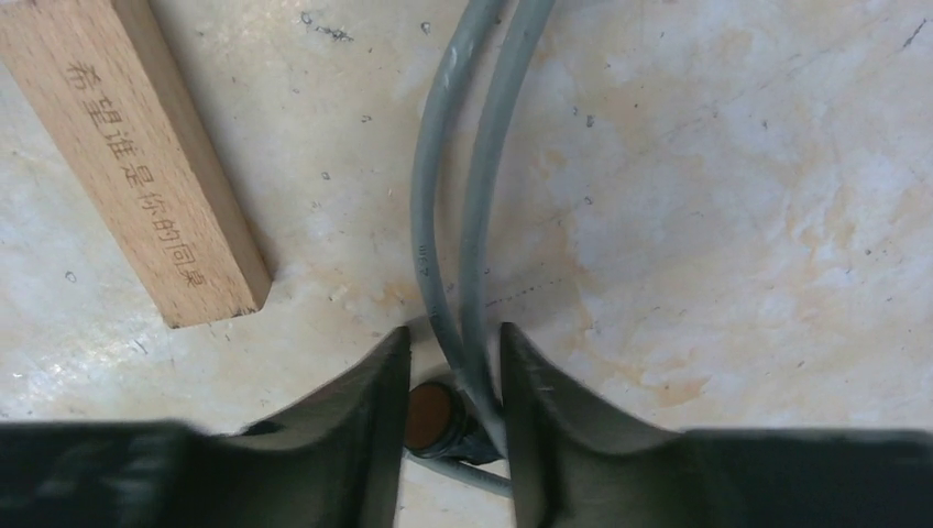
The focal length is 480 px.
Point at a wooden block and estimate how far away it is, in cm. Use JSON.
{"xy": [88, 61], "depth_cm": 9.1}
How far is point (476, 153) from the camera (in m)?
0.120
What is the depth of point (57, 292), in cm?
13.0
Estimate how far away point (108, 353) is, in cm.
14.2
